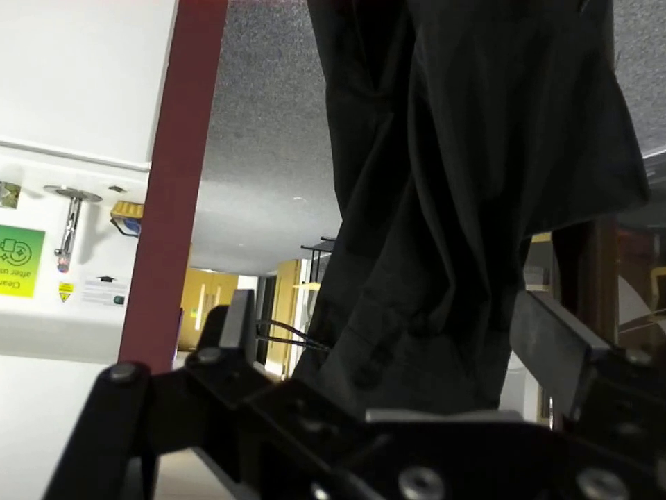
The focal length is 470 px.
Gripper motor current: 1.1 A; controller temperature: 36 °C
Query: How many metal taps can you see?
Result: I can see one metal tap.
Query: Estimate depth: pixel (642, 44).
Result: 6.8 feet, roughly.
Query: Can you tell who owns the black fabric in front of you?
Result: No, I can't tell.
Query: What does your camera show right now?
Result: My view looks upside down and shows black fabric in front of my gripper, with a white sink area and tap on the left and a grey carpeted floor behind.
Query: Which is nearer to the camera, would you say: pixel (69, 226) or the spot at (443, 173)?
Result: Looks like the spot at (443, 173).
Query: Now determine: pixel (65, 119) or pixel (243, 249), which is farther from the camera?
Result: Pixel (243, 249) is more distant.
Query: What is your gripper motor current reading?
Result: 1.1 A
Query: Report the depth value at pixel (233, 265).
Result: The depth is 34.8 feet.
